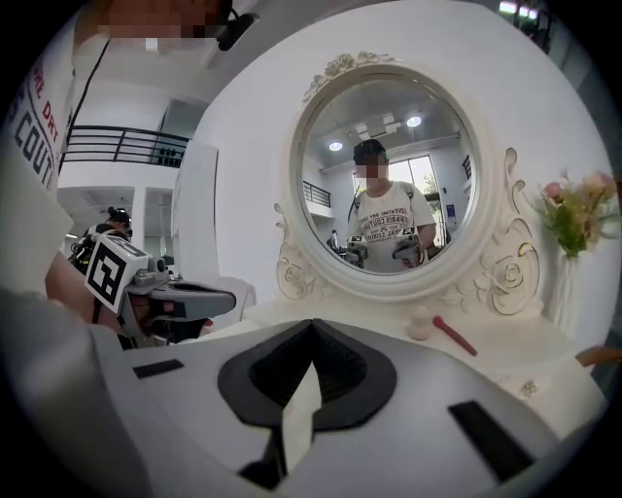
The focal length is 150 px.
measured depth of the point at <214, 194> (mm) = 971
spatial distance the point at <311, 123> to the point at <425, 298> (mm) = 573
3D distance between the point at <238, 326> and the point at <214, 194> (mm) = 987
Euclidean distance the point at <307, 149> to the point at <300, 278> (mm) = 404
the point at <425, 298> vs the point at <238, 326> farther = point at <238, 326>
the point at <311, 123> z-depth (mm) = 394
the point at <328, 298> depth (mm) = 377
